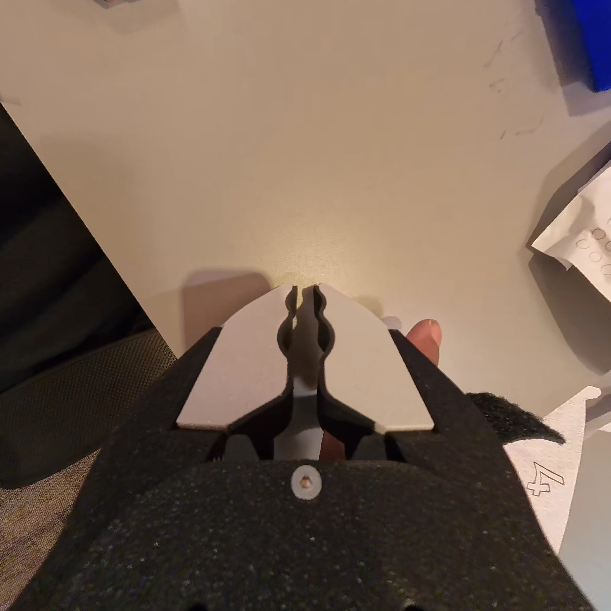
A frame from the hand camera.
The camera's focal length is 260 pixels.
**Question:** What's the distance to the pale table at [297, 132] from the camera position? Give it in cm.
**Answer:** 14.0 cm

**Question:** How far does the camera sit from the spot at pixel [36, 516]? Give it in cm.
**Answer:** 86.1 cm

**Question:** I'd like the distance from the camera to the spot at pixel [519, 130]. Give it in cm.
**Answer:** 15.4 cm

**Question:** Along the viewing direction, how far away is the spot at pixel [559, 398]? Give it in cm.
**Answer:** 17.5 cm

